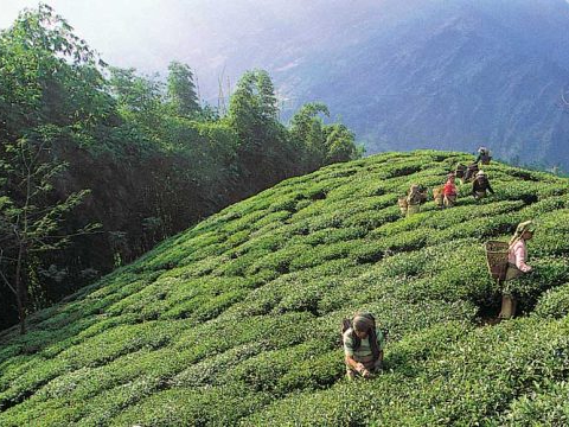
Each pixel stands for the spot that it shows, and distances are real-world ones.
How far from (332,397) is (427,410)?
167 cm

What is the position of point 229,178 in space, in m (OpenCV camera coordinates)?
(-5.07, -3.24, 43.38)

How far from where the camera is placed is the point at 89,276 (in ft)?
91.8

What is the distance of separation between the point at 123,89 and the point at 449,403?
40169mm

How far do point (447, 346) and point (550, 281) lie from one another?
114 inches

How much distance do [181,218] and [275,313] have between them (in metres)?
27.0

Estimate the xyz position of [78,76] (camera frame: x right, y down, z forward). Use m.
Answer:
(-12.79, -8.54, 29.75)

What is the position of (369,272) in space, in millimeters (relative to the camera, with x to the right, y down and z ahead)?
(2318, 1602, 12541)

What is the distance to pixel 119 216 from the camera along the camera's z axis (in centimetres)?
3158

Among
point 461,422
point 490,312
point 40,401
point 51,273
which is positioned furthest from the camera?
point 51,273

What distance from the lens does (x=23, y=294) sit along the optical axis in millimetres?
24683

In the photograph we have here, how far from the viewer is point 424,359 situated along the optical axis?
778cm

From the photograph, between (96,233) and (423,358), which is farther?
(96,233)

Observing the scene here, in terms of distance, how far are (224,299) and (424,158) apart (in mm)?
16702

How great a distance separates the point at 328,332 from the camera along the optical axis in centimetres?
1001

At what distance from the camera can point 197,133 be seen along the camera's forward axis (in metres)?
39.9

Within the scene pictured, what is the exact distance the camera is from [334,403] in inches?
285

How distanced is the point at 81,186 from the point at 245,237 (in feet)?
43.5

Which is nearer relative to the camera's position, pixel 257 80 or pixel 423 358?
pixel 423 358

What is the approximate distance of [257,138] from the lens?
158 feet

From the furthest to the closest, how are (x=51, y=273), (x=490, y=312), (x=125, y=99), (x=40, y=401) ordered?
1. (x=125, y=99)
2. (x=51, y=273)
3. (x=40, y=401)
4. (x=490, y=312)

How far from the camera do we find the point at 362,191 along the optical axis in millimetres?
22191

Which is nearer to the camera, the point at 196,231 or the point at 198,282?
the point at 198,282
